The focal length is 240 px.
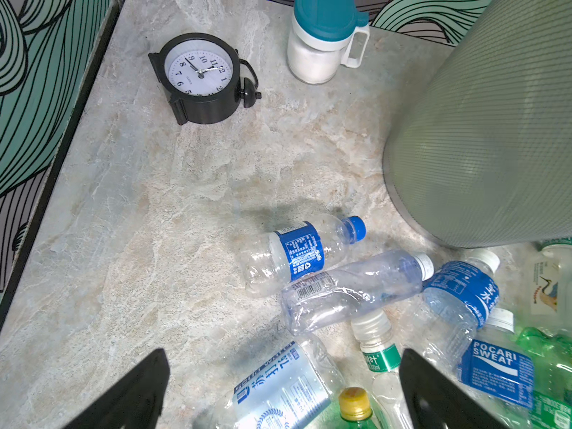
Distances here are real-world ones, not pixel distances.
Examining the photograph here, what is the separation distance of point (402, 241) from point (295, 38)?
0.298 metres

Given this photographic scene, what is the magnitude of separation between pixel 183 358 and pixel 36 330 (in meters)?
0.152

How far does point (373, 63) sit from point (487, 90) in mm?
260

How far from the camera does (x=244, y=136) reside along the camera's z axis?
34.1 centimetres

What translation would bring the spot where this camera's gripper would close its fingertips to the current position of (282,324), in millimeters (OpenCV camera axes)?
(-3, 70, 191)

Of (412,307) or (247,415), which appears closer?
(247,415)

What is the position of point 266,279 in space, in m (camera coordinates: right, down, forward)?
(-0.020, 0.061, 0.239)

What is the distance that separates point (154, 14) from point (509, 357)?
2.035 feet

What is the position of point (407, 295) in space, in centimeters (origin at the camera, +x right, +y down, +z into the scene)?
(13.8, 8.6, 27.4)

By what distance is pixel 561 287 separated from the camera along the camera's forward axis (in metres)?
0.299

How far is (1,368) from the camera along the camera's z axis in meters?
0.233

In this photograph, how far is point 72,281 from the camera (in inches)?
10.31

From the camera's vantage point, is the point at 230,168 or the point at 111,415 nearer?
the point at 111,415

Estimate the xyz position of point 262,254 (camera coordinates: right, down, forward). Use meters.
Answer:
(-0.024, 0.038, 0.244)

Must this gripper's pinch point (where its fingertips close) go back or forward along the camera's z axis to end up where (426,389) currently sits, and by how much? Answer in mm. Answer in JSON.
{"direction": "back", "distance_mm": 17}

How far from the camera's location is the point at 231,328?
0.899 feet

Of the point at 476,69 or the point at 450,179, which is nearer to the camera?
the point at 476,69

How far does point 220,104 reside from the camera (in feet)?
1.039

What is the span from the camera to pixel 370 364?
10.07 inches

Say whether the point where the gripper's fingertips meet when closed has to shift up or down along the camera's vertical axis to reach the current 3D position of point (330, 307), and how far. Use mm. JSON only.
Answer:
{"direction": "down", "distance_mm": 37}

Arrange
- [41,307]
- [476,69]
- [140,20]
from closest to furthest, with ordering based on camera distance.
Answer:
[476,69] < [41,307] < [140,20]

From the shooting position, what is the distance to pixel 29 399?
0.752 ft

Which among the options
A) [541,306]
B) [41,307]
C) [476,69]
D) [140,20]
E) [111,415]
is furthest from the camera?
[140,20]

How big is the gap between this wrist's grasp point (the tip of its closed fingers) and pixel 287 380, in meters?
0.157

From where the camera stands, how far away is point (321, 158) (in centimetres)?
35.0

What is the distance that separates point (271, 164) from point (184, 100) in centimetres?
13.0

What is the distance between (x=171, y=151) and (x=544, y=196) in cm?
39.0
